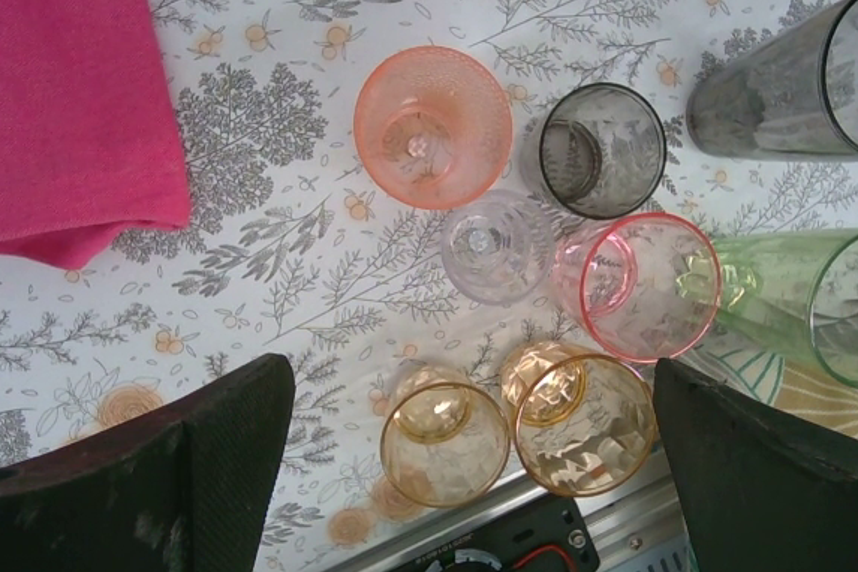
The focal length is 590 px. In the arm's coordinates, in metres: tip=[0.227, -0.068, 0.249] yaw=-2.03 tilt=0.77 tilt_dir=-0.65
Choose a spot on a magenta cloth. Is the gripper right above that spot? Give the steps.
Magenta cloth: at (87, 147)
Where the gripper would land: (411, 281)
Gap right in the picture ≈ -0.177 m
Gap up in the picture ≈ 0.081 m
Picture right, in the arm's axes = (cos(yaw), sin(yaw)) = (cos(-2.03), sin(-2.03)) = (-0.443, -0.896)
Picture up, in the arm's axes = (-sin(yaw), cos(yaw)) = (0.896, -0.443)
Move = gap right × picture right + gap up × picture up = -0.177 × (-0.443, -0.896) + 0.081 × (0.896, -0.443) = (0.151, 0.123) m
Goal = tip + move = (0.227, -0.068) + (0.151, 0.123) = (0.378, 0.055) m
Distance to move = √(0.151² + 0.123²) = 0.195 m
Lined up (within 0.02 m)? 0.195 ≥ 0.02, so no
